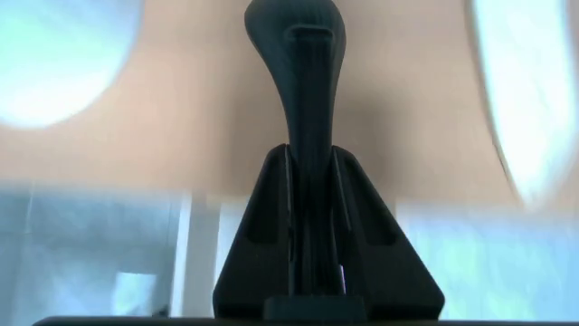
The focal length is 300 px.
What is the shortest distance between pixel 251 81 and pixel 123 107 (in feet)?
0.32

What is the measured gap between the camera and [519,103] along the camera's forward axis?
0.18m

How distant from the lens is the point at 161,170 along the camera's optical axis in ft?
0.70

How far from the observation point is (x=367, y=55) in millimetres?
206

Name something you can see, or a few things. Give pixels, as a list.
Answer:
- utensil (297, 54)

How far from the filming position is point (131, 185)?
21.8 cm

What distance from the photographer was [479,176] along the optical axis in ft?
0.62

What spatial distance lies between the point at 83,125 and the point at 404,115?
0.23 meters

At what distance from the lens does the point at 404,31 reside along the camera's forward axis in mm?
206

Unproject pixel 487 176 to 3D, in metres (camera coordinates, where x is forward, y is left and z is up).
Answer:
(0.189, -0.128, -0.008)

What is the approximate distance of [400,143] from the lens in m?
0.20

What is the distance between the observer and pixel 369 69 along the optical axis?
205 millimetres

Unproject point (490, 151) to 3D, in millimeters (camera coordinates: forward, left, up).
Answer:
(187, -129, 7)

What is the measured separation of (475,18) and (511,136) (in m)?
0.08

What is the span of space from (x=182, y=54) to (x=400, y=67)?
15.9cm
